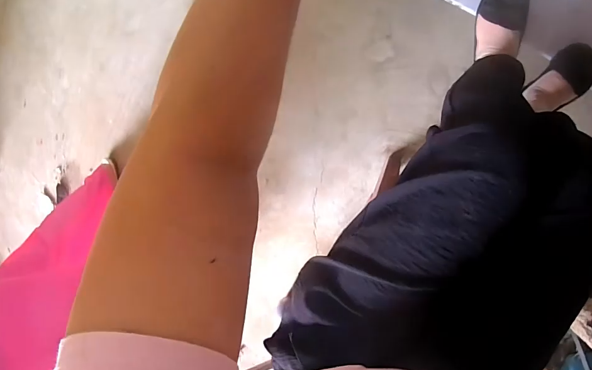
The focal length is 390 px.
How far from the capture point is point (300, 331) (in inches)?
16.92

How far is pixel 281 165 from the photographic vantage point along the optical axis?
1066 millimetres

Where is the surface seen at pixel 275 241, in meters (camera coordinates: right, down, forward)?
(-0.060, 0.167, 1.150)

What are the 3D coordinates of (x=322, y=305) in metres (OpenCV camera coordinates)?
(0.030, 0.139, 0.434)

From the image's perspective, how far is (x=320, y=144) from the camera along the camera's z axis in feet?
3.263

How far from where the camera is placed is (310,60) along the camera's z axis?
933mm

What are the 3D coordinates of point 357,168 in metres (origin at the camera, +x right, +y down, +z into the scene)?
(0.156, -0.044, 0.981)

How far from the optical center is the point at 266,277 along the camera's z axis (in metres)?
1.203

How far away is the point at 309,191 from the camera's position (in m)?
1.053

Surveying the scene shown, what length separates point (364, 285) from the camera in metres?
0.403

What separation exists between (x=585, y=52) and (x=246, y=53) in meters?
0.655

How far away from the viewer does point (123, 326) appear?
0.443 feet

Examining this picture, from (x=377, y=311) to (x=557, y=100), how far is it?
1.780 feet

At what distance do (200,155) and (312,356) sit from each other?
1.150 ft

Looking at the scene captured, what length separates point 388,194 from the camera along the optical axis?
40.2 cm
